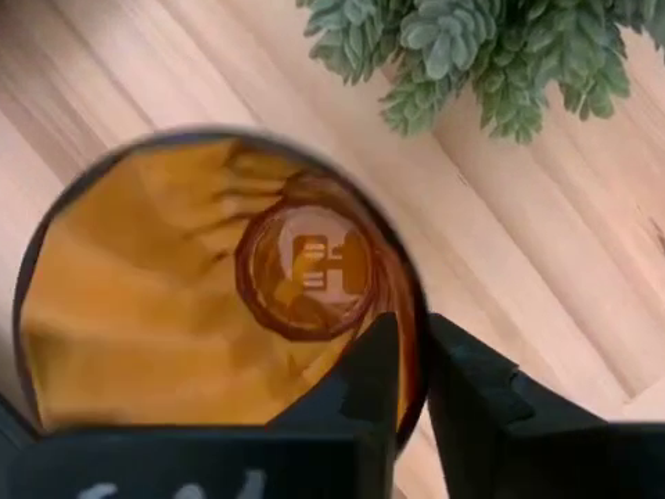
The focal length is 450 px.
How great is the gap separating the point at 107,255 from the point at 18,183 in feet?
0.490

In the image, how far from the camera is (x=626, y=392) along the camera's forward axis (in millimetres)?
200

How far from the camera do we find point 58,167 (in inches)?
8.90

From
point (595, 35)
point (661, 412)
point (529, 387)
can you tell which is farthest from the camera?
point (661, 412)

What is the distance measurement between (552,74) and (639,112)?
115 mm

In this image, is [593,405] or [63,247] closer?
[63,247]

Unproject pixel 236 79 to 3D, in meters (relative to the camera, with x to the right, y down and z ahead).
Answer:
(-0.044, -0.078, 0.212)

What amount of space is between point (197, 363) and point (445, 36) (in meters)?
0.101

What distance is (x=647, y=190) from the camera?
18.8cm

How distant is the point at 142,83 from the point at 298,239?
0.478 ft

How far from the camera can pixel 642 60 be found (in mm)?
183

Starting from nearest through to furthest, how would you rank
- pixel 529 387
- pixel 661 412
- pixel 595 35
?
pixel 529 387 → pixel 595 35 → pixel 661 412

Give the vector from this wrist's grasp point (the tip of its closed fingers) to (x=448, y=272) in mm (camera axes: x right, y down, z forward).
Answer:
(34, -8, 99)

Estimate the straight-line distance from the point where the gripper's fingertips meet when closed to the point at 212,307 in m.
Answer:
0.054

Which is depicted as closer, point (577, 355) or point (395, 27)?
point (395, 27)

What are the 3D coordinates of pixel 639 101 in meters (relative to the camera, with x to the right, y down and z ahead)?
(0.135, -0.065, 0.185)

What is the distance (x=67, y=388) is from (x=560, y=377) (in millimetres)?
196

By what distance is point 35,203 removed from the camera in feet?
0.751

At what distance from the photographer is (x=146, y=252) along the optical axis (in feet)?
0.393

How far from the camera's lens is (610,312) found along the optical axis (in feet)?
0.645

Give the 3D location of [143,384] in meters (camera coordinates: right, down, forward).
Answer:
(-0.047, 0.034, 0.118)

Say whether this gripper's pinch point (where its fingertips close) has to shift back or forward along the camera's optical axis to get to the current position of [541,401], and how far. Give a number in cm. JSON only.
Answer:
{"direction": "back", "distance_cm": 4.5}

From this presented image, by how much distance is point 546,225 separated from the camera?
0.197 meters

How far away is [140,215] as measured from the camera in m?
0.119

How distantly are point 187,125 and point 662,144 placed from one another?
216 mm

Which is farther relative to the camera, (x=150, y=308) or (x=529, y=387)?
(x=150, y=308)

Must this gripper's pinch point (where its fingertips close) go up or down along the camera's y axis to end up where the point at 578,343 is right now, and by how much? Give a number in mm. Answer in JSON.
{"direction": "down", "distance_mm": 25}
